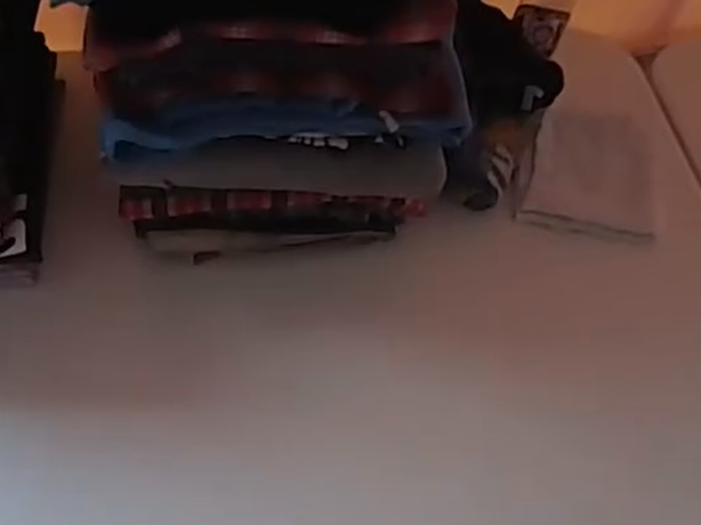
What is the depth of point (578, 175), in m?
0.666
